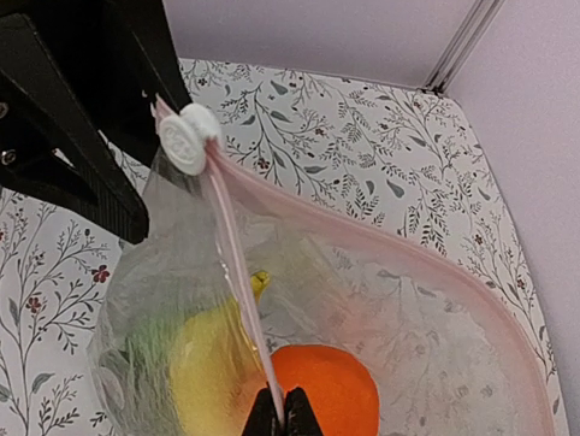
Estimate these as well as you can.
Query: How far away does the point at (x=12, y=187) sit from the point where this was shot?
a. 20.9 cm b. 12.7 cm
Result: b. 12.7 cm
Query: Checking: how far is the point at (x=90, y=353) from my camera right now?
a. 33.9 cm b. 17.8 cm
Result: a. 33.9 cm
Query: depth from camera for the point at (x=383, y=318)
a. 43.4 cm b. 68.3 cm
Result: a. 43.4 cm
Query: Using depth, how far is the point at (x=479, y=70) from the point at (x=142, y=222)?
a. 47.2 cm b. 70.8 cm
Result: b. 70.8 cm
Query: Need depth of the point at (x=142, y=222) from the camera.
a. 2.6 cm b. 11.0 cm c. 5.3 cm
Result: b. 11.0 cm
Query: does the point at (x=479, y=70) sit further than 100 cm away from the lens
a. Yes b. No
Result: b. No
